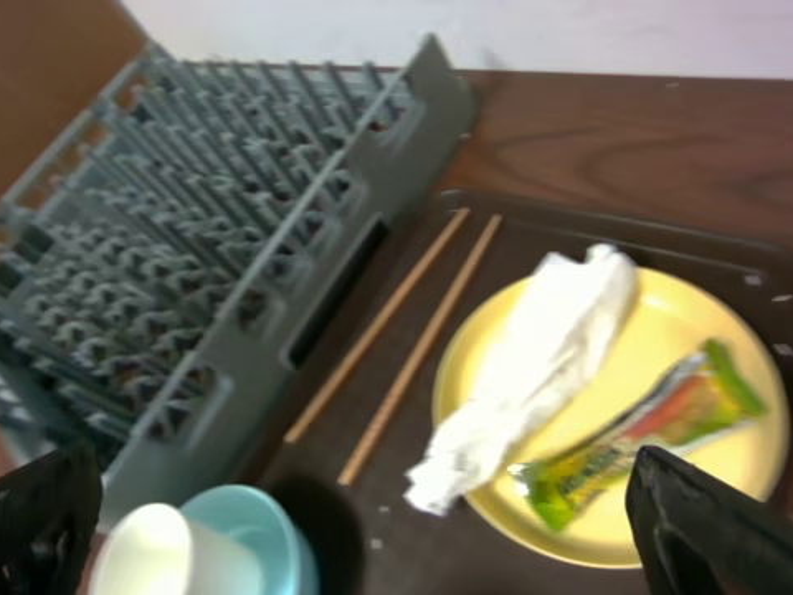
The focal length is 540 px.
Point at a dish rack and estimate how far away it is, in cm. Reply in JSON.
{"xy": [124, 304], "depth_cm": 57.0}
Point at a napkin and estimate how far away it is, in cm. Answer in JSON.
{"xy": [544, 357], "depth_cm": 32.6}
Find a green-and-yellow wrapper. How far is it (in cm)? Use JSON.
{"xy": [701, 402], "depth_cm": 29.3}
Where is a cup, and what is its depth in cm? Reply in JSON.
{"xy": [166, 556], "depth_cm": 31.6}
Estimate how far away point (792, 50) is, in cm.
37.6
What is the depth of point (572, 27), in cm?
45.7
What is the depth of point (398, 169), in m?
0.461
